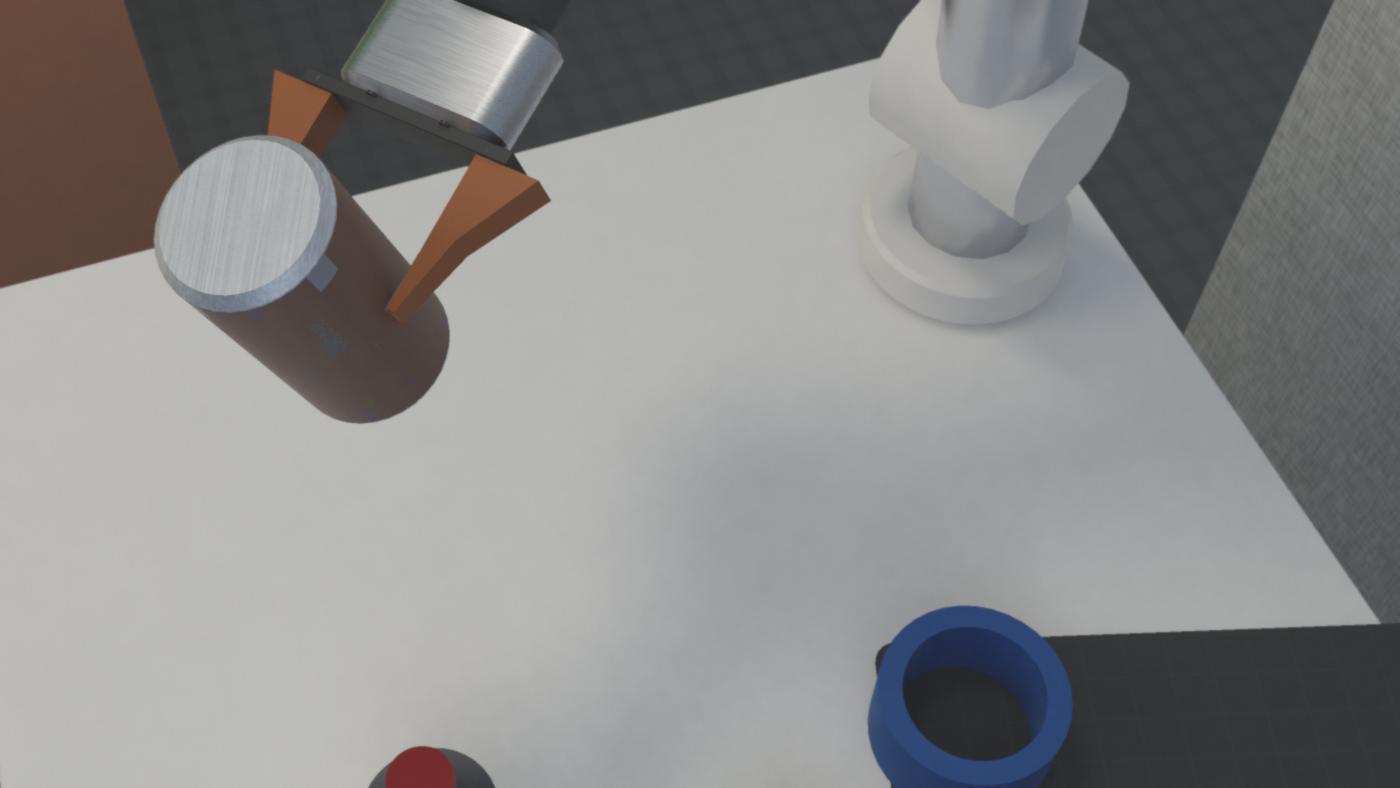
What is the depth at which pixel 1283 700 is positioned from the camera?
921 millimetres

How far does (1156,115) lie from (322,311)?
6.425ft

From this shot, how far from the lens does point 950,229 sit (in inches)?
40.78

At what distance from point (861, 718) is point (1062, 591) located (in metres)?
0.145

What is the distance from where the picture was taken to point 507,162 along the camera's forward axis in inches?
23.87

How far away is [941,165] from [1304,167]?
636 millimetres

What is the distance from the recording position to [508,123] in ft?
2.023

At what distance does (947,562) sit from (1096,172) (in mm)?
1419

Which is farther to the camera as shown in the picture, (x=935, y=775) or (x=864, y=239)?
(x=864, y=239)

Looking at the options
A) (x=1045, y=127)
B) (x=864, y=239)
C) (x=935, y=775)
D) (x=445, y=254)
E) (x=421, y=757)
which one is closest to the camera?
(x=445, y=254)

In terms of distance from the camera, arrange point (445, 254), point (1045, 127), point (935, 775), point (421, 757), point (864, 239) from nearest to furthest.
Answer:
point (445, 254)
point (421, 757)
point (935, 775)
point (1045, 127)
point (864, 239)

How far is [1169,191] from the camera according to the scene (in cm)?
225.2

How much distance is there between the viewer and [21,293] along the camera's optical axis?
1.057m

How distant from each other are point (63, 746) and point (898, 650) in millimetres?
447

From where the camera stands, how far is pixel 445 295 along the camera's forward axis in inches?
41.97

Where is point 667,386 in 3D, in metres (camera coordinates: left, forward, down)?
(0.020, 1.031, -0.005)

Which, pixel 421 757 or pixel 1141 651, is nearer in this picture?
pixel 421 757

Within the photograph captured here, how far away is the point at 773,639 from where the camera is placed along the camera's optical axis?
93.4cm

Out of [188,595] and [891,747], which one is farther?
[188,595]

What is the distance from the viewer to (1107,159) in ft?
7.488

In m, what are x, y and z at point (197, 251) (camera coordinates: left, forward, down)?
(0.169, 0.557, -0.048)

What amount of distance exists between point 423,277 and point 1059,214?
58.5cm

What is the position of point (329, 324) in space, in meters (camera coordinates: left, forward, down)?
(0.129, 0.578, -0.024)
